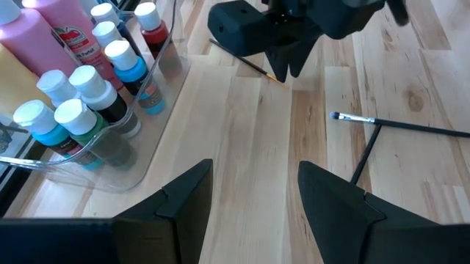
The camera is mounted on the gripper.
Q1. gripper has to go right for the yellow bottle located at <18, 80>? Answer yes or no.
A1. No.

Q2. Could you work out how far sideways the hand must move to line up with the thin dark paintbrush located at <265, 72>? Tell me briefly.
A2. Should be 3.1 centimetres right.

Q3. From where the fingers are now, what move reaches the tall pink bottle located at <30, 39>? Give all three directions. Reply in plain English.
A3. 21.0 centimetres left, 6.4 centimetres up and 14.7 centimetres forward in the hand's frame.

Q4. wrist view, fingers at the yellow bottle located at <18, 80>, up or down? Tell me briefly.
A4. Up in the wrist-cam view.

